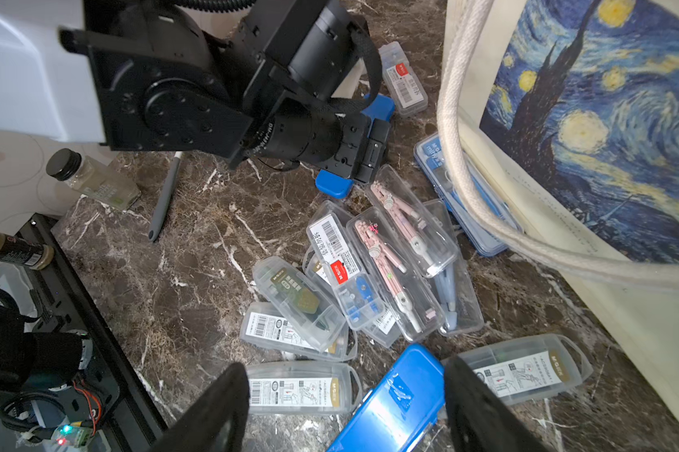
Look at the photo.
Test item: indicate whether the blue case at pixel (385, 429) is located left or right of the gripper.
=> For the blue case at pixel (385, 429), it's right.
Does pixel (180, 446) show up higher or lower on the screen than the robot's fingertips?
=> In the image, pixel (180, 446) appears lower than the robot's fingertips.
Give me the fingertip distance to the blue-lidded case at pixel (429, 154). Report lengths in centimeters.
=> It measures 30.4 cm.
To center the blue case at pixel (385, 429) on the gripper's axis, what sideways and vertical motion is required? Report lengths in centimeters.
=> Move the gripper 3.6 cm right and 18.3 cm down.
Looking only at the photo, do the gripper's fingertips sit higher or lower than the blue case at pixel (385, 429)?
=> In the photo, the gripper's fingertips appear higher than the blue case at pixel (385, 429).
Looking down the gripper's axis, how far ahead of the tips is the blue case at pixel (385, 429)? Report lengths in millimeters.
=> The blue case at pixel (385, 429): 80 mm.
